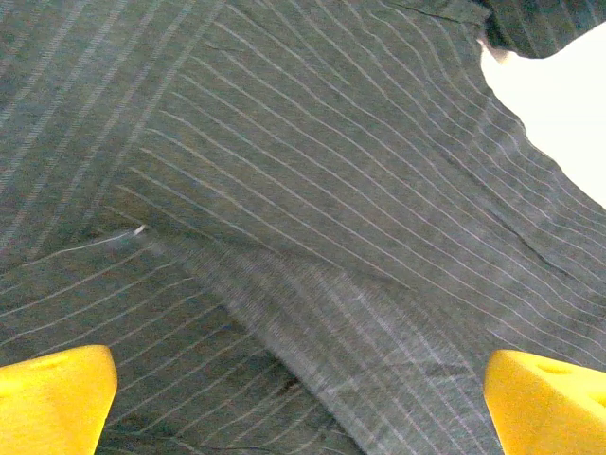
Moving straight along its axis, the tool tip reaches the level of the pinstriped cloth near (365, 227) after 5.8 in.
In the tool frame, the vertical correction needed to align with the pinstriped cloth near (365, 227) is 1.3 in down.
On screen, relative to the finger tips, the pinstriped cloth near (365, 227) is higher.
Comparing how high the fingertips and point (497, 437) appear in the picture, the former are higher.
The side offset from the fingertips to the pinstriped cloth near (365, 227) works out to 1.7 in to the right.
